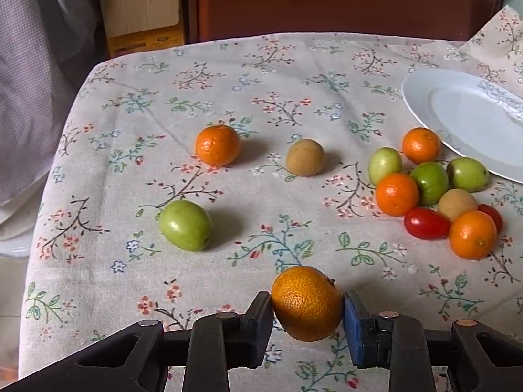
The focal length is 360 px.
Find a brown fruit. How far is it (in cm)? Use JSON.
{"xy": [305, 156], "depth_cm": 24.8}
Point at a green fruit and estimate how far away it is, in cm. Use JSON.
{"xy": [186, 225], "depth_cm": 19.3}
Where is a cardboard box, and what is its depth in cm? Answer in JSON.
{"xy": [143, 9], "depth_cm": 42.8}
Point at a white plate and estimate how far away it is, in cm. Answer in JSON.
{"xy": [486, 126], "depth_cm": 34.3}
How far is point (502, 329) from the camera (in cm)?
19.0
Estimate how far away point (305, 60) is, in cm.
38.6
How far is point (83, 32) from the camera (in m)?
0.403
